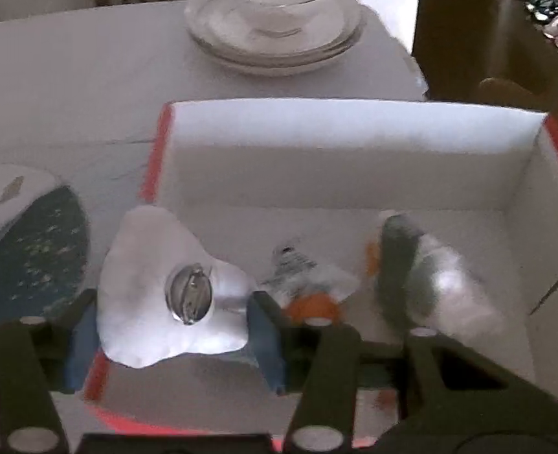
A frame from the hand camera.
which is nearer, the spot at pixel (452, 203) or the spot at pixel (113, 63)
[A] the spot at pixel (113, 63) [B] the spot at pixel (452, 203)
B
Where along the depth axis is the spot at pixel (452, 44), counting from the camera?
[A] 192.2 cm [B] 270.4 cm [C] 380.4 cm
A
What depth does the camera see the spot at pixel (513, 91) at?
[A] 99.6 cm [B] 212.8 cm [C] 46.6 cm [D] 21.8 cm
C
How far from the camera would you say the spot at pixel (118, 50) is?
[A] 29.0 cm [B] 15.4 cm [C] 8.2 cm [D] 54.5 cm
D
Depth of the spot at pixel (386, 261) from the viewer?
[A] 30.1 cm [B] 13.7 cm [C] 20.3 cm
A
What depth would a depth sensor at the camera report for the spot at pixel (435, 51)?
[A] 103.7 cm [B] 188.1 cm
B
how far the spot at pixel (386, 261) from the spot at pixel (513, 91)
[A] 30.0 cm [B] 51.2 cm
A
